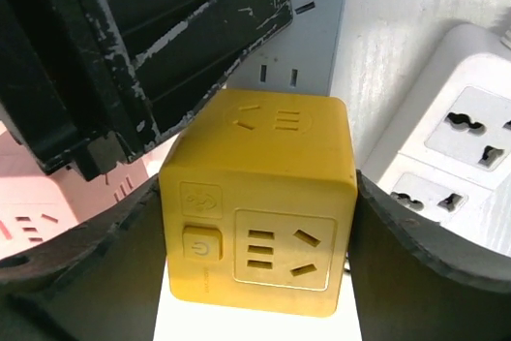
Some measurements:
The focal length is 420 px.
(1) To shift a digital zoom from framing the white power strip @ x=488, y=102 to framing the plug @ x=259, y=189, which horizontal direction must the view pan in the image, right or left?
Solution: left
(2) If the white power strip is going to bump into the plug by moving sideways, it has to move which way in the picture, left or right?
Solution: left
